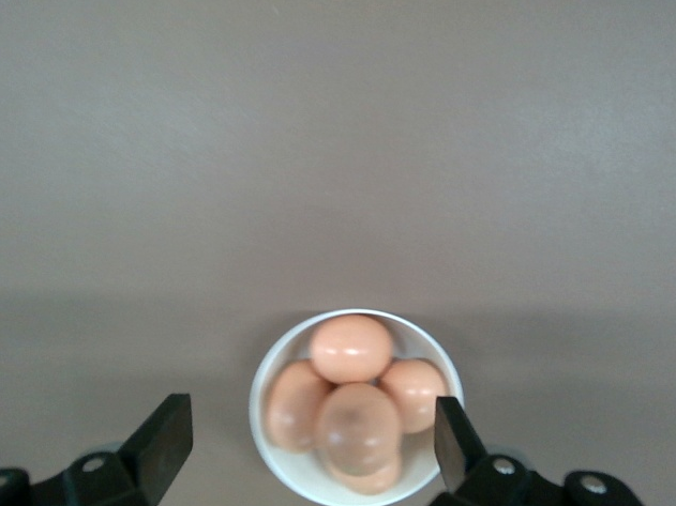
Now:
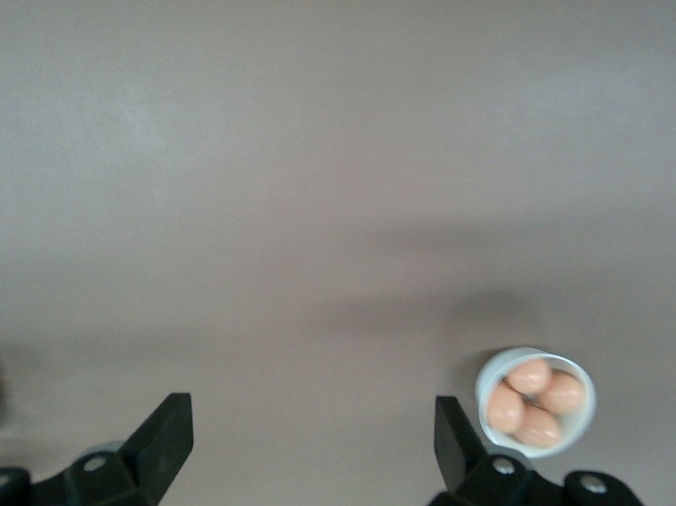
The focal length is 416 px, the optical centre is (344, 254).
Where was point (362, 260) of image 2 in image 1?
[97, 128]
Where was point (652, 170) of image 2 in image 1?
[592, 33]
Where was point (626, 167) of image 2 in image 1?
[547, 22]
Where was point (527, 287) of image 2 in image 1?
[373, 207]
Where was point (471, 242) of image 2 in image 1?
[280, 118]
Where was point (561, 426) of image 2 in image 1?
[407, 460]
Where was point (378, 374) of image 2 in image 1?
[113, 330]
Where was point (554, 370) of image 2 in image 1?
[406, 357]
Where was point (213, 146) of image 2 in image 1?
out of view
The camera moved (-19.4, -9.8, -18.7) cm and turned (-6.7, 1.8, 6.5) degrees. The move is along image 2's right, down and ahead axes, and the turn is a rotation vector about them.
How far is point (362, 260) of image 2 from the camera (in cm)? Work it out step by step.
In image 1: (97, 128)
Lens distortion: small
With the camera's turn undone = (97, 128) rotated by (6.7, -1.8, -6.5) degrees = (52, 102)
Parallax in x = 52 - 362 = -310 px
Pixels from centre = 52 - 344 = -292 px
Depth = (focal length * move right - pixels from centre * move ahead) / parallax = (416 * (-19.4) - (-292) * (-18.7)) / (-310) = (-8070.4 - 5460.4) / (-310) = -13530.8 / (-310) = 43.6 cm
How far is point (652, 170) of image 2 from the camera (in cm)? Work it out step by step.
In image 1: (592, 33)
Lens distortion: small
With the camera's turn undone = (592, 33) rotated by (6.7, -1.8, -6.5) degrees = (562, -57)
Parallax in y = -57 - 170 = -227 px
Pixels from centre = -57 - 254 = -311 px
Depth = (focal length * move down - pixels from centre * move ahead) / parallax = (416 * (-9.8) - (-311) * (-18.7)) / (-227) = (-4076.8 - 5815.7) / (-227) = -9892.5 / (-227) = 43.6 cm
